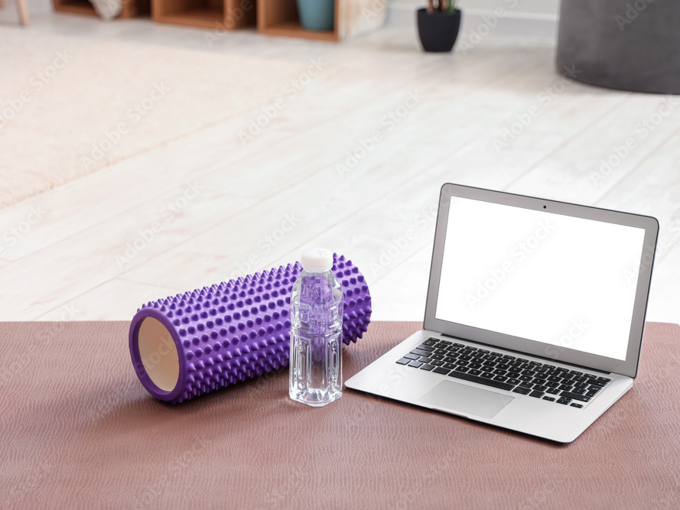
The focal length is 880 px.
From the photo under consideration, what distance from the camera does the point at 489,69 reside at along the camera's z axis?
3793 millimetres

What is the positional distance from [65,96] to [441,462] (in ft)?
9.01

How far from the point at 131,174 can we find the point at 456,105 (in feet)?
4.32

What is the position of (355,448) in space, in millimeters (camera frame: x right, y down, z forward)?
(15, 193, 880)

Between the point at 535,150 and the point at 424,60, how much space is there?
1.31 m

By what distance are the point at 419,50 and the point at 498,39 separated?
1.59 ft

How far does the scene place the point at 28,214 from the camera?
2209 mm

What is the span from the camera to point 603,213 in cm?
101

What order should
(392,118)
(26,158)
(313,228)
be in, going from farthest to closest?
(392,118) > (26,158) > (313,228)

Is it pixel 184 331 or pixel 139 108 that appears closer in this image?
pixel 184 331

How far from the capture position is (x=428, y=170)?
8.50 feet

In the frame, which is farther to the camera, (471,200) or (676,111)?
(676,111)

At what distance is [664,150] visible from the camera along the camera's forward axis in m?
2.77

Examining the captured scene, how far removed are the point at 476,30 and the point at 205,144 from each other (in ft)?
7.11

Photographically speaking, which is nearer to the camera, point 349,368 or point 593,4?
point 349,368

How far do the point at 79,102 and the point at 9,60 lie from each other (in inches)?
32.3

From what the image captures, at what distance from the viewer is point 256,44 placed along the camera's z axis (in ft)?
13.9

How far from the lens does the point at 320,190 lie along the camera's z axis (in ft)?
7.96

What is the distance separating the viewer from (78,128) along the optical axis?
2.87 meters

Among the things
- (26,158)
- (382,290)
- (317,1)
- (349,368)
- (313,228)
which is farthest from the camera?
(317,1)

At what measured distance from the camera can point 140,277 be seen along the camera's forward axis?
1.87 metres

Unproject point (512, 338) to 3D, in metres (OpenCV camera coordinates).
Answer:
(0.21, 0.10, 1.06)

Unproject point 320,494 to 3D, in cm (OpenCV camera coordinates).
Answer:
(-2, 22, 80)
